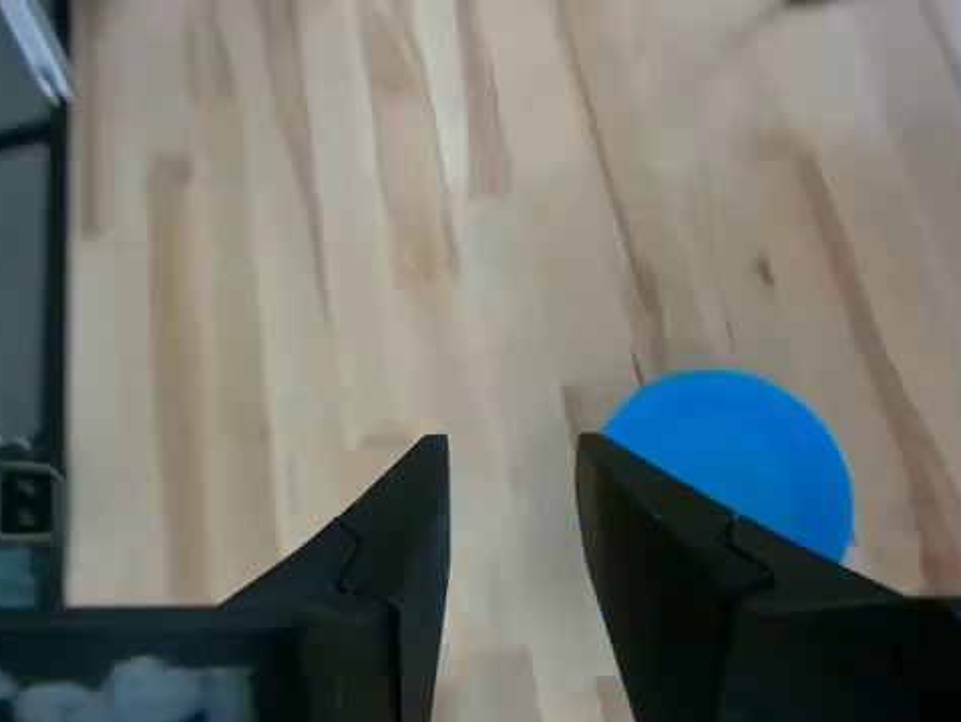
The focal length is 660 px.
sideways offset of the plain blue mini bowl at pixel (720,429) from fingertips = right by 13 centimeters
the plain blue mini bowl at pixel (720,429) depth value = 35 centimeters
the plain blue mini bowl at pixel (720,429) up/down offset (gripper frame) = down by 10 centimeters
